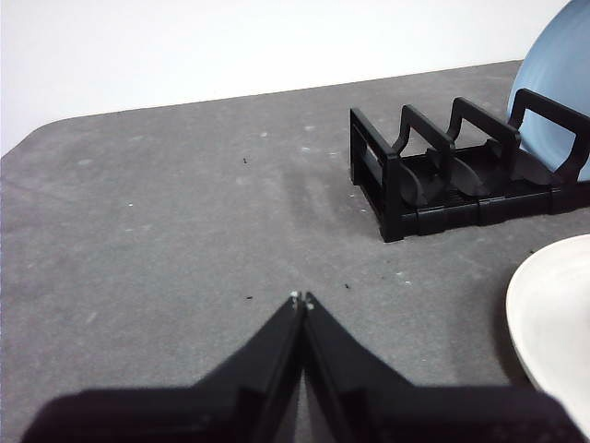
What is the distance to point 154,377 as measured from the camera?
25.6 centimetres

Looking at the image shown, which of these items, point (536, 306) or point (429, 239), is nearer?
point (536, 306)

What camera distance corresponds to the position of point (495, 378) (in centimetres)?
23.6

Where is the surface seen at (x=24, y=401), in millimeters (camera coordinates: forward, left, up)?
(250, 166, -107)

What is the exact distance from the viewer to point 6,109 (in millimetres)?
701

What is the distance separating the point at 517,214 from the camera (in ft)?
1.175

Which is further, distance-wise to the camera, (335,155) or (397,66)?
(397,66)

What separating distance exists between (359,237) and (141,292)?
0.593ft

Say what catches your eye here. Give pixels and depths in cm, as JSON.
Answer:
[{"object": "plate rack", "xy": [433, 179], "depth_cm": 37.9}, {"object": "yellow plate", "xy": [554, 313], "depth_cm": 26.5}]

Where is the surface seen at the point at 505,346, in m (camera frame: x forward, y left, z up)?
(0.254, -0.123, -0.075)

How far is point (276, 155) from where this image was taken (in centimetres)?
51.6

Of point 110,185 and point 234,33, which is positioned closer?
point 110,185

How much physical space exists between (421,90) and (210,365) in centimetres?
56.8

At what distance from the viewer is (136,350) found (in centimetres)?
27.5

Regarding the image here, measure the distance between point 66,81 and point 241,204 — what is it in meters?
0.476

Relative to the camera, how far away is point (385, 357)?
0.254 metres

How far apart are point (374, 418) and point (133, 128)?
0.668m

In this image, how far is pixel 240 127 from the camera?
0.605 metres
